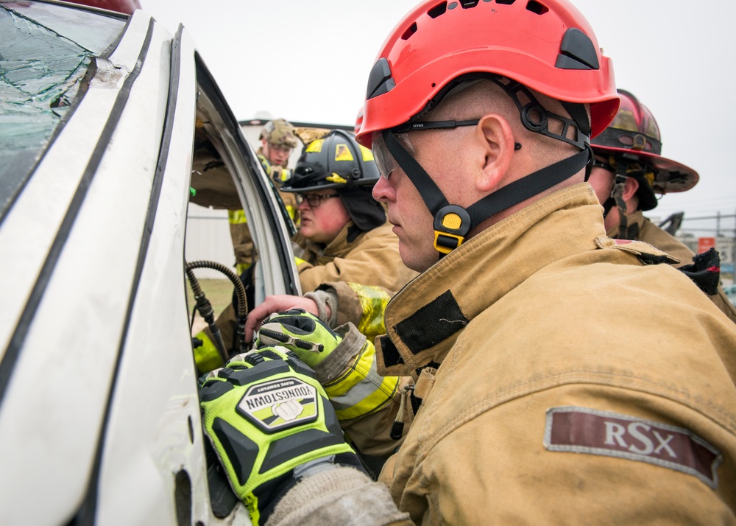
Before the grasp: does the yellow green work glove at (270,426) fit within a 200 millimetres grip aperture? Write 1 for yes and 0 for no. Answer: 1
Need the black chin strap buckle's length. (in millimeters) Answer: 51 millimetres.
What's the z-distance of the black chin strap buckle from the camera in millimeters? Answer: 533 millimetres.
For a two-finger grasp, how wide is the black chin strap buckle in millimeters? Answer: 35 millimetres.
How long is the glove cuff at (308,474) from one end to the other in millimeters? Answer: 95 millimetres.
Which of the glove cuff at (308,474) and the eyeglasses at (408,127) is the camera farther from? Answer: The eyeglasses.
